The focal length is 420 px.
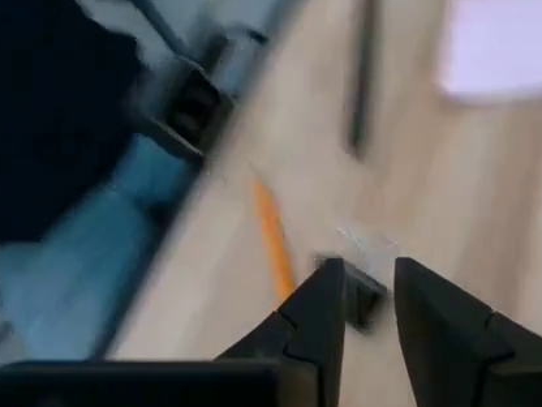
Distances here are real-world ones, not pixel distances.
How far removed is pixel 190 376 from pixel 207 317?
188 millimetres

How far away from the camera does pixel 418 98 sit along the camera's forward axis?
209mm

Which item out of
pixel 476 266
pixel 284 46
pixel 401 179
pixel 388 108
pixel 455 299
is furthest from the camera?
pixel 284 46

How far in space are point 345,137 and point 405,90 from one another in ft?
0.132

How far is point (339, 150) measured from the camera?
222mm

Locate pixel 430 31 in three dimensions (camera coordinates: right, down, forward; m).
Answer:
(0.090, -0.097, 0.227)

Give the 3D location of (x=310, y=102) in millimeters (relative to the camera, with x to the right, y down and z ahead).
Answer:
(25, -61, 253)

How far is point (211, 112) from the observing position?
0.864 feet

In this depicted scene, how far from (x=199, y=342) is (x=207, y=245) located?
0.176ft

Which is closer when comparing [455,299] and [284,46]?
[455,299]

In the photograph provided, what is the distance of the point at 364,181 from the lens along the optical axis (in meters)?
0.203

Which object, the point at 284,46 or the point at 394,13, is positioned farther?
the point at 284,46

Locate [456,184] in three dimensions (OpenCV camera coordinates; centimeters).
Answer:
(8.1, -0.8, 17.5)

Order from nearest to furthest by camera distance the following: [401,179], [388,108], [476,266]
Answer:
[476,266]
[401,179]
[388,108]

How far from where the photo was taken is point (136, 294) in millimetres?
257

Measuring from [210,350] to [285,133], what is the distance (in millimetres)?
126

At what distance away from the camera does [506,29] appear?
19.6 cm

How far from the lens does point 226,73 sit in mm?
282

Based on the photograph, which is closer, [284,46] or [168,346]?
[168,346]

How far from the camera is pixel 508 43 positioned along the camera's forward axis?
191 millimetres

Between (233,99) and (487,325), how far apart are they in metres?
0.237

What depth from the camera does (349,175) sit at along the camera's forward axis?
21.0cm

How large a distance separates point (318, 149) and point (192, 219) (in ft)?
0.288
